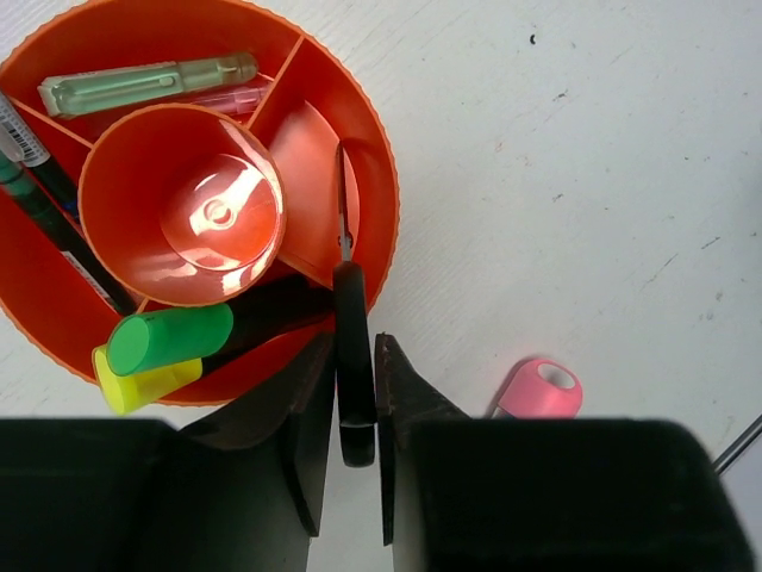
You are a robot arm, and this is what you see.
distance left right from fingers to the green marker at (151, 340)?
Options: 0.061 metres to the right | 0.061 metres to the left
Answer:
0.061 metres to the left
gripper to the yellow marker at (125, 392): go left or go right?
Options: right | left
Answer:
left
